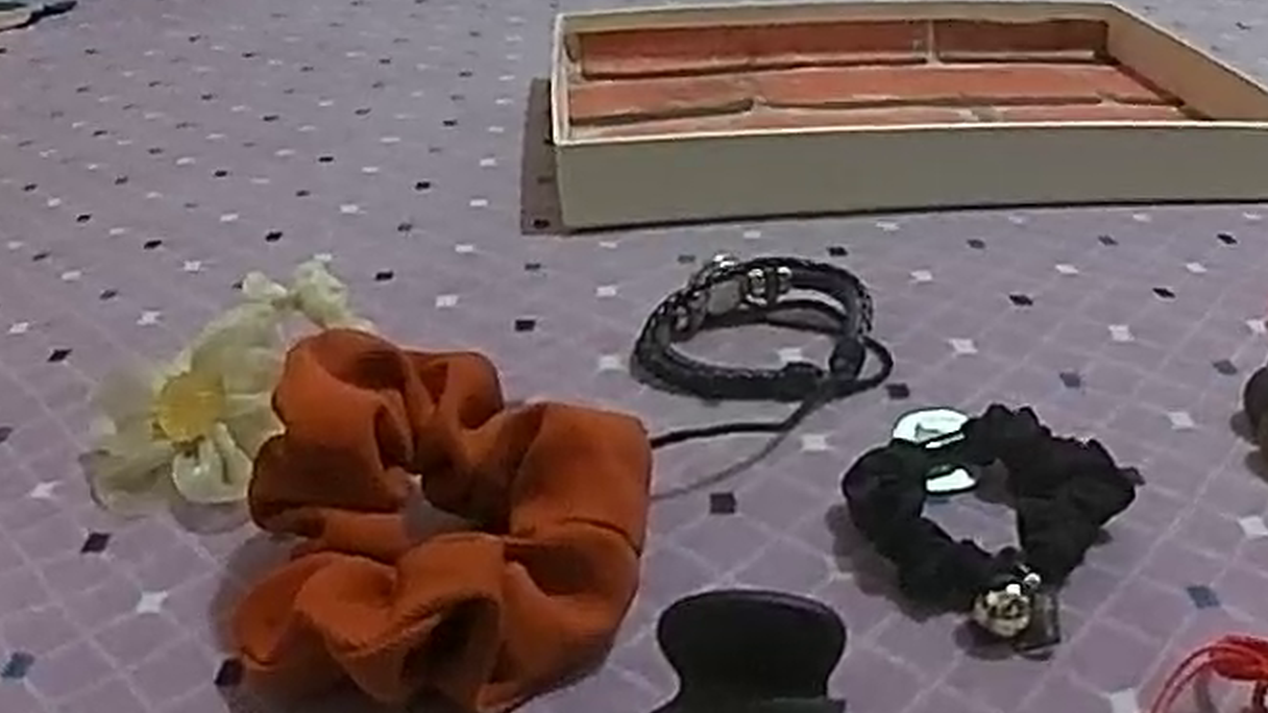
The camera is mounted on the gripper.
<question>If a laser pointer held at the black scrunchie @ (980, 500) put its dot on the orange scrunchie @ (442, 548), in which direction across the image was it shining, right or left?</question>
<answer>left</answer>
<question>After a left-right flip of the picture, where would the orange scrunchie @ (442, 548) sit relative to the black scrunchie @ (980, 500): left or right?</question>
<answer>right</answer>
